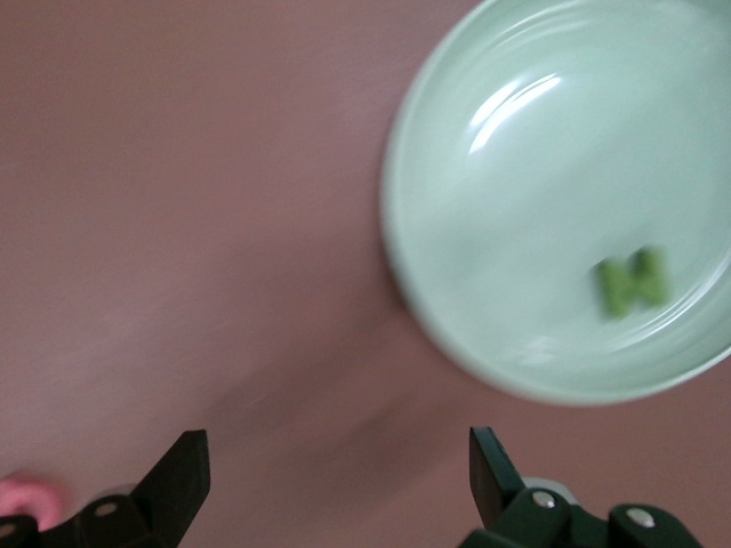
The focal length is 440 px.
If I'm looking through this camera, how far away is the spot at pixel (677, 308)? (in centimeters) Digits only.
22.2

Tell me if the pink-red letter at (21, 498) is nearer to the camera than 10 centimetres. Reply YES or NO.
NO

Give me the direct distance from the spot at pixel (65, 94) to the spot at pixel (677, 308). (in centimeters) Digits only.
32.2

Now find how far the spot at pixel (101, 232) is from the pink-red letter at (21, 498). (in centimeters) Digits only.
15.7

Give me the range from the camera to the spot at pixel (414, 481). (in centimeters) Digits only.
24.6

